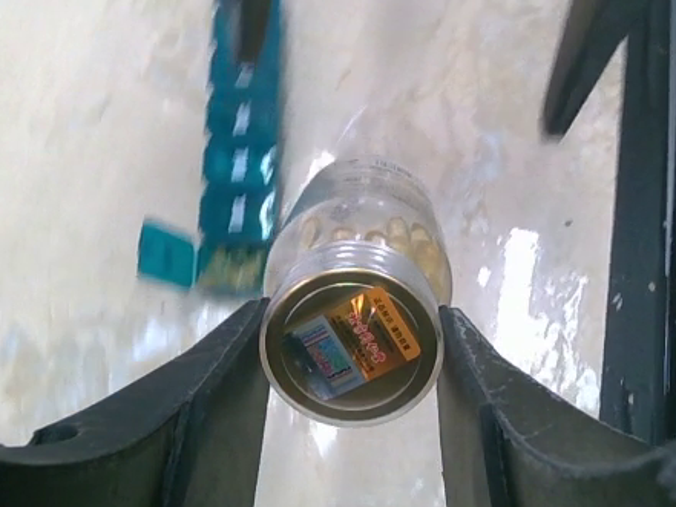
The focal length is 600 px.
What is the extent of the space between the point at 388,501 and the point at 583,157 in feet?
0.738

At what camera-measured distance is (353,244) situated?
5.31 inches

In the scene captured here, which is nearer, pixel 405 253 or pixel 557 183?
pixel 405 253

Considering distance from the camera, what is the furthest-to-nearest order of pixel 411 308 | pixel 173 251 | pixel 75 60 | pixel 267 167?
pixel 75 60
pixel 267 167
pixel 173 251
pixel 411 308

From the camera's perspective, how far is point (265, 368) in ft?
0.430

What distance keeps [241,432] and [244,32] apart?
0.351ft

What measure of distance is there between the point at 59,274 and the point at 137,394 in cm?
27.2

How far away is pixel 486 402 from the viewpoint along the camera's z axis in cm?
8.6

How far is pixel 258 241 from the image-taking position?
316mm

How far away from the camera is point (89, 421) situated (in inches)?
3.19

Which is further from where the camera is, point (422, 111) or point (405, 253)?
point (422, 111)

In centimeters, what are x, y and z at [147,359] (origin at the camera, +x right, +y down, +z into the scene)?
(-9.8, 5.5, 32.2)

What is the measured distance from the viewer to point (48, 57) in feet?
1.227

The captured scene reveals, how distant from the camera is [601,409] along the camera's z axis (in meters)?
0.310

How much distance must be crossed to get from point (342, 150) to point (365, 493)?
0.187m

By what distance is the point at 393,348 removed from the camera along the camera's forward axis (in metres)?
0.128

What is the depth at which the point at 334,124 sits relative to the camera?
0.358m

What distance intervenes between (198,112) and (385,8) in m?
0.138

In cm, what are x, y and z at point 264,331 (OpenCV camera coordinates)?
(-1.5, 1.6, 12.7)

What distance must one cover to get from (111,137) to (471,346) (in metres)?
0.306

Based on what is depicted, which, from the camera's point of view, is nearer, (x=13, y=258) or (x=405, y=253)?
(x=405, y=253)

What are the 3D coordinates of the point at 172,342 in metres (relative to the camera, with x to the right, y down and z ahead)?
(-0.086, 0.046, 0.324)

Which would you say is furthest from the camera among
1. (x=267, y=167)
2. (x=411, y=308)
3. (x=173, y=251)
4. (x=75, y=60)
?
(x=75, y=60)
